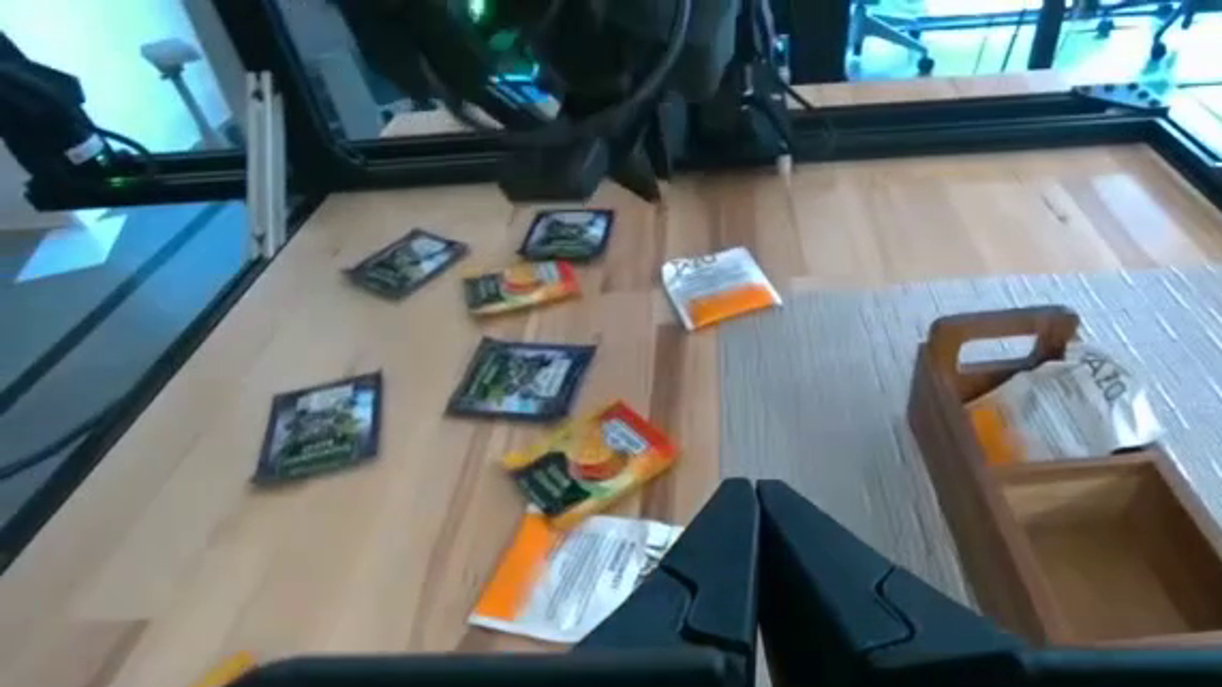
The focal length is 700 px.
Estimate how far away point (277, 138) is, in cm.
56.0
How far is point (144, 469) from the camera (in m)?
0.383
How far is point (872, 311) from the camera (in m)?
0.444
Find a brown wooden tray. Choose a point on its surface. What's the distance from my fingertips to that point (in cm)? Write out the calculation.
Where the fingertips would meet: at (767, 505), depth ≈ 10.9 cm
Brown wooden tray: at (1105, 568), depth ≈ 29.0 cm
Forward = object depth - fingertip depth = 29.0 - 10.9 = 18.1 cm
Right of the fingertips ≈ 15.9 cm
Down from the fingertips ≈ 5.8 cm
Straight-line distance = sqrt(forward^2 + right^2 + down^2) = sqrt(18.1^2 + 15.9^2 + 5.8^2) = 24.8 cm
